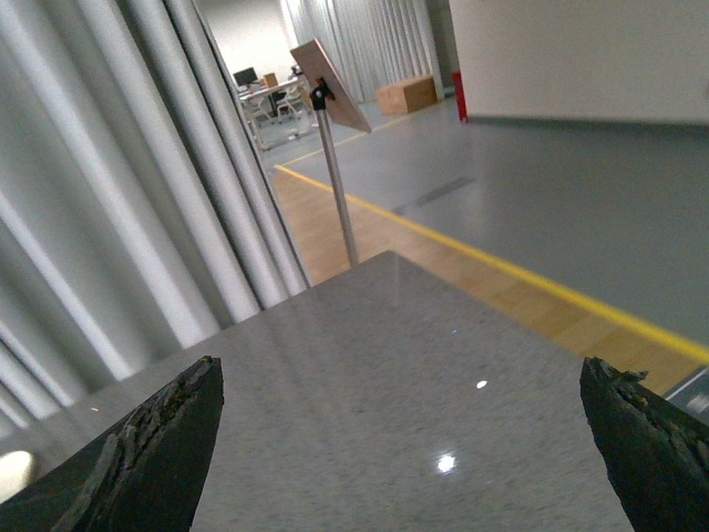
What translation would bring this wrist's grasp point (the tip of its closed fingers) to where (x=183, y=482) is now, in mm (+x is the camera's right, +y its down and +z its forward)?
(-40, 17, -19)

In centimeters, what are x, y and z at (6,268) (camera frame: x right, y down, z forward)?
(-41.7, -0.3, 52.2)

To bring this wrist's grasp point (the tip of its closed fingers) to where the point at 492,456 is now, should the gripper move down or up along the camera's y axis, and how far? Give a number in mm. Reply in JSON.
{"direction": "down", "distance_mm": 124}

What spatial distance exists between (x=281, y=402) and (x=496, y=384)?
222 millimetres

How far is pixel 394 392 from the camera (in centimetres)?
43.9

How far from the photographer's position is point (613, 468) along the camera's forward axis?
0.286ft

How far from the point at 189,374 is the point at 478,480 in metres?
0.31

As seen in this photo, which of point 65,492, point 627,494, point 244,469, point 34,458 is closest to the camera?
point 65,492

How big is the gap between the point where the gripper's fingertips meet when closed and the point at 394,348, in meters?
0.41

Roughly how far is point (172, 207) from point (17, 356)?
0.26 m

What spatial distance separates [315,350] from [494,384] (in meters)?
0.22

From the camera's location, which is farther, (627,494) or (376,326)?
(376,326)

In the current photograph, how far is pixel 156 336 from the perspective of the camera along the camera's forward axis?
0.62 m

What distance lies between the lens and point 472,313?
0.51m

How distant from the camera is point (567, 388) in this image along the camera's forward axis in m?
0.38

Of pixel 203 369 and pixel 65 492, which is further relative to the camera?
pixel 203 369

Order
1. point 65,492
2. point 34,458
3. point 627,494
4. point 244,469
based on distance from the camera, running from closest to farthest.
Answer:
point 65,492
point 627,494
point 244,469
point 34,458

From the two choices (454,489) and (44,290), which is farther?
(44,290)

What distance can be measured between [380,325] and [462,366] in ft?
0.42

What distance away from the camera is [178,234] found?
0.59 meters

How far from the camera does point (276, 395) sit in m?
0.49

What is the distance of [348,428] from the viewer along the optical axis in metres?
0.41

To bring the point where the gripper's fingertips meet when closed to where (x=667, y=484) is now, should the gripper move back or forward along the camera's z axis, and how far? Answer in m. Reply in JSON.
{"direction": "back", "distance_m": 0.026}

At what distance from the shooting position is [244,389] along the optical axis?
20.10 inches

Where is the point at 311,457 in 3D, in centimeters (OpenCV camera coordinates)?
(-3.9, 16.8, 39.7)

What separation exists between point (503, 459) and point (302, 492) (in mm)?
165

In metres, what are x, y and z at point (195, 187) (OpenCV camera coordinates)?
(-0.205, -0.107, 0.565)
